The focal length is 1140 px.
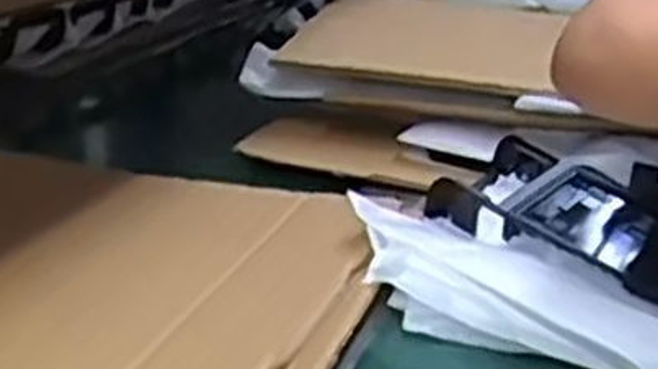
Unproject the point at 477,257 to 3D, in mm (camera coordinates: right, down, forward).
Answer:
(93, 45, 708)

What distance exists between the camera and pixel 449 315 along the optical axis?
2.139ft

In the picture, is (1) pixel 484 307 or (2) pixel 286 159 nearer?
(1) pixel 484 307

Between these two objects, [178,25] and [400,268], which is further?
[178,25]

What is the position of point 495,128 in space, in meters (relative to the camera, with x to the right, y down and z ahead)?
(0.136, -0.046, 0.920)

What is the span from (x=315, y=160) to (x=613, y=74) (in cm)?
34.6

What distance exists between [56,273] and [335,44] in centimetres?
38.2

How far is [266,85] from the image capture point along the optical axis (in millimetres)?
973

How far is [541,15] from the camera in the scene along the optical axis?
1.189 metres

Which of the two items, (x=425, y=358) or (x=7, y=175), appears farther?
(x=7, y=175)

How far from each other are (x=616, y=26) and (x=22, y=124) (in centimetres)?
72.7

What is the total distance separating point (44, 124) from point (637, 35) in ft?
2.388

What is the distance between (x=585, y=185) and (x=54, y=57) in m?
0.629

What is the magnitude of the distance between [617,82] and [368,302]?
0.192 m

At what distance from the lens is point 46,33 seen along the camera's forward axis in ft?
3.848

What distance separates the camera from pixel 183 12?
56.68 inches

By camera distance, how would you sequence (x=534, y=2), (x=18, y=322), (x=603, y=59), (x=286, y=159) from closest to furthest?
(x=603, y=59) < (x=18, y=322) < (x=286, y=159) < (x=534, y=2)

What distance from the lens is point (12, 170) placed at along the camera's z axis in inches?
32.56

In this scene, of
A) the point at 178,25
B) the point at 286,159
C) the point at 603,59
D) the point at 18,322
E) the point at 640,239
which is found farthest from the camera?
the point at 178,25

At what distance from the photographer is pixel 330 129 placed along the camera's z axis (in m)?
0.980

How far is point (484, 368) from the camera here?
0.628 metres

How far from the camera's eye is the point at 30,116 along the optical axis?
1.169 meters

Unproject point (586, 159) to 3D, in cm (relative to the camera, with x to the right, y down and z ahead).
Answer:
(20.6, -2.0, 89.9)
